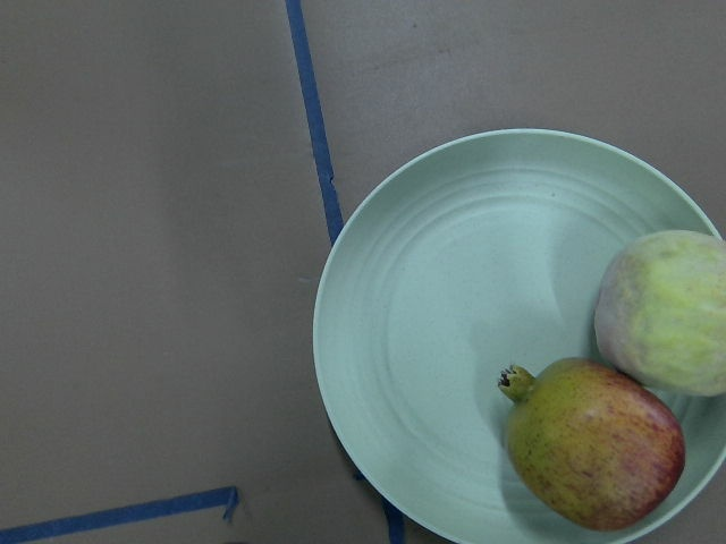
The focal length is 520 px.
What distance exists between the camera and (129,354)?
33.6 centimetres

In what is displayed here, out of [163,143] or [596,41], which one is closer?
[596,41]

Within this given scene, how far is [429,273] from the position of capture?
0.311 m

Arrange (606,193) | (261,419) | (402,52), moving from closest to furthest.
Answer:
1. (606,193)
2. (261,419)
3. (402,52)

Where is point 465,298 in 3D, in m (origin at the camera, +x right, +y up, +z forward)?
(0.059, -0.017, 0.307)

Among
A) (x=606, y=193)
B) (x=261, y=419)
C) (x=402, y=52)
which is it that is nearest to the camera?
(x=606, y=193)

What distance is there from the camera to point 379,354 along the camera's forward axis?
0.304 meters

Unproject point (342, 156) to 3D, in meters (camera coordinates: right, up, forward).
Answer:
(-0.014, 0.073, 0.337)

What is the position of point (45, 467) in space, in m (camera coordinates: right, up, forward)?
(-0.203, -0.126, 0.333)

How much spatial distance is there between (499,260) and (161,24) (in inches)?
11.20

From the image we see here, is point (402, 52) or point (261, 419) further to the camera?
point (402, 52)

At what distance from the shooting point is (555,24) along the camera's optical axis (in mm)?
332

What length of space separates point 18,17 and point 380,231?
0.322 metres

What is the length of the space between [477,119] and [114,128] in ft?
0.803

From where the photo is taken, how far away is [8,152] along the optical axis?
36.8cm

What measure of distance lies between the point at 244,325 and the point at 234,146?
119 mm

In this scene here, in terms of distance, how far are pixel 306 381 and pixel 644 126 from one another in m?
0.256

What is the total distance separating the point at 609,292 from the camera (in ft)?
0.836

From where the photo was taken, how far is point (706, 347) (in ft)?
0.737

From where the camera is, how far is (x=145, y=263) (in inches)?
13.52

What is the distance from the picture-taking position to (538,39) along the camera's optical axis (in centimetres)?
33.2

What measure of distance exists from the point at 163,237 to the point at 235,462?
5.94 inches

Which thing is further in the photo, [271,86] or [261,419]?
[271,86]
